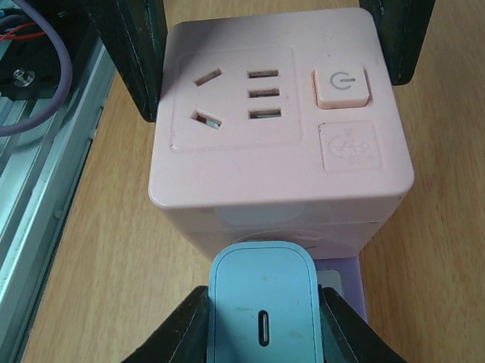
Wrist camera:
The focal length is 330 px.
### Measure the sideways offset of the white adapter @ 279,142 from the jaws. Give it in cm. Format: JSON Use signs: + is left.
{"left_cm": -0.3}

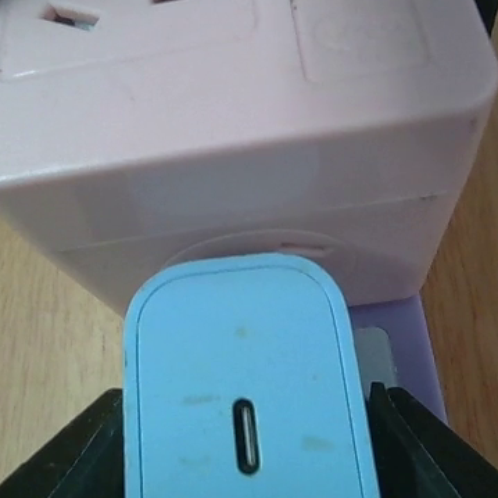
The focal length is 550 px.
### Measure the sideways offset of the white adapter @ 207,75 from the jaws. Give it in cm. Format: JSON Count left as positive.
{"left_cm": 0.5}

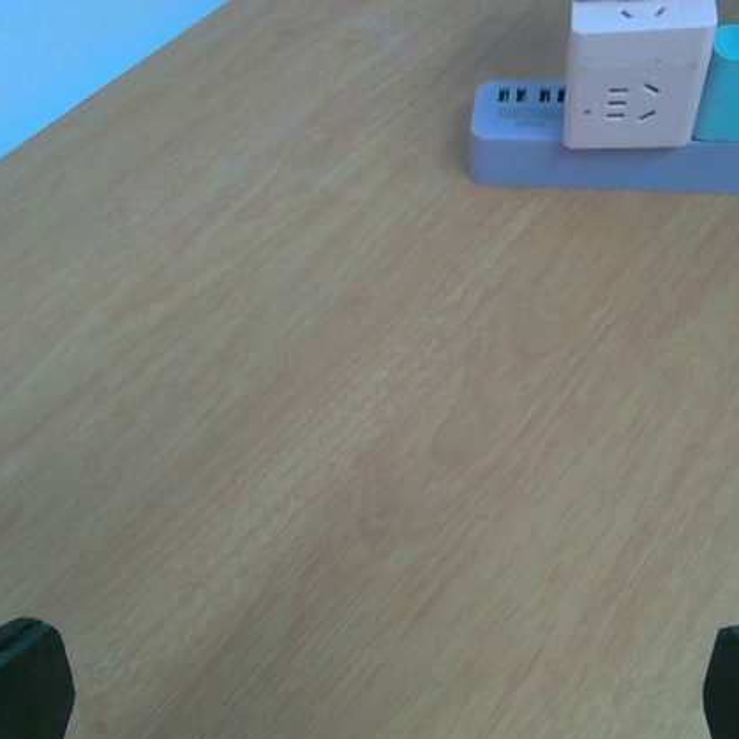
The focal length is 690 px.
### Measure the sideways offset of the white adapter @ 639,57 from the jaws. Give it in cm. Format: JSON Count left as positive.
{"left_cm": -10.5}

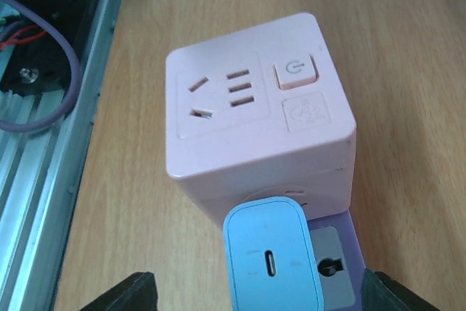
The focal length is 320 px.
### Measure the sideways offset of the light blue plug @ 275,284 from the jaws. Give it in cm. Format: JSON Positive means left.
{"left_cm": -0.5}

